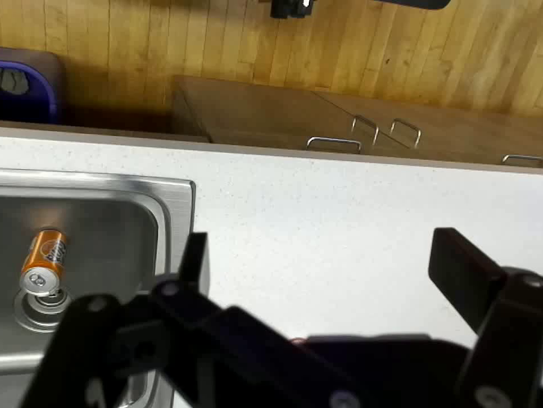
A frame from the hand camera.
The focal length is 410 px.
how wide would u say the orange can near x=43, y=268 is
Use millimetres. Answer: approximately 56 millimetres
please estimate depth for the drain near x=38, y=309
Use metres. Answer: approximately 0.783 metres
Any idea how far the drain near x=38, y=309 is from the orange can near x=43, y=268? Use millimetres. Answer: approximately 230 millimetres
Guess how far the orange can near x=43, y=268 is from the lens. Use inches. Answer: approximately 23.8 inches
